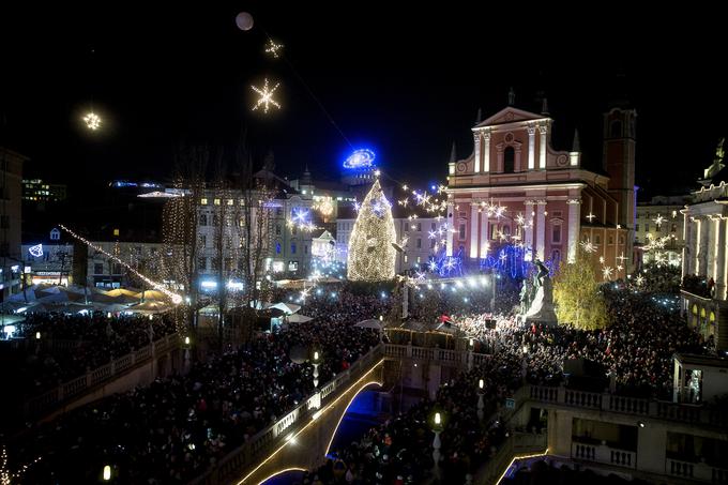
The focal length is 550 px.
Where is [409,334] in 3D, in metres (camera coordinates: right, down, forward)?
(2.10, 4.25, 25.22)

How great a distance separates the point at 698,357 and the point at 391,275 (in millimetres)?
24595

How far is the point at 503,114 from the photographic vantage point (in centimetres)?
4916

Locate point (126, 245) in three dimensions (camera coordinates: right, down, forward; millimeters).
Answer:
(-20846, 282, 48031)

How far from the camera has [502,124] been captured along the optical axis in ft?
161

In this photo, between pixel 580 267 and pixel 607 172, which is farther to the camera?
pixel 607 172

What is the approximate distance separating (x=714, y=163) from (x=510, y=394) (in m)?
24.6

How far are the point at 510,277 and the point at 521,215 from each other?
390 inches

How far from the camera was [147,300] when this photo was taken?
29.2m

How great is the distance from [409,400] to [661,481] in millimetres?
9810

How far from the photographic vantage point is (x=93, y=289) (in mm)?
31406

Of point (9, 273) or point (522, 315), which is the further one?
point (9, 273)

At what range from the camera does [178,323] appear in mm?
25812

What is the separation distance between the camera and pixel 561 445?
1778cm

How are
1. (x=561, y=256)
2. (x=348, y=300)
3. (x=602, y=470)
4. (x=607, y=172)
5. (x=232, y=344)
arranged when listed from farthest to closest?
(x=607, y=172)
(x=561, y=256)
(x=348, y=300)
(x=232, y=344)
(x=602, y=470)

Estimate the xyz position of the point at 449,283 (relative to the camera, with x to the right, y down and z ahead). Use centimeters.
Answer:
(608, 291, 3903)

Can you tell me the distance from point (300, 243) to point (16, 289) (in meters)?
25.6

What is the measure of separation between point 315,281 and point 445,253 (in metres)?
16.5

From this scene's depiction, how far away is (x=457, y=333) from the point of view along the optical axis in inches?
923

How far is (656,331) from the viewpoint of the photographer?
78.9 feet

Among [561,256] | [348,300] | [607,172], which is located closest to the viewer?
[348,300]

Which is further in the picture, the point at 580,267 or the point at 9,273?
the point at 9,273

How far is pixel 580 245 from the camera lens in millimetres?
47281
